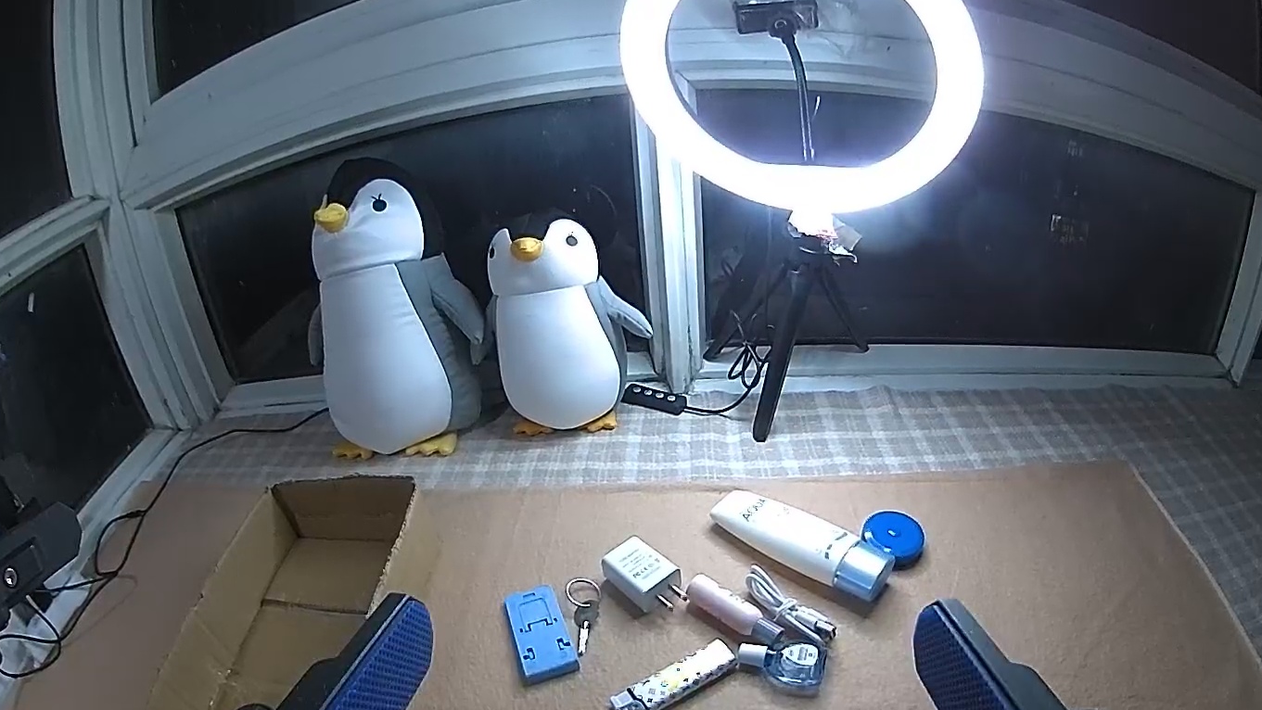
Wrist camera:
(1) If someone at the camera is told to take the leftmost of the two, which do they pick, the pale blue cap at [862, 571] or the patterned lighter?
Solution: the patterned lighter
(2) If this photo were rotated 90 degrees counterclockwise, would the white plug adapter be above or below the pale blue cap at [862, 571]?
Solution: below
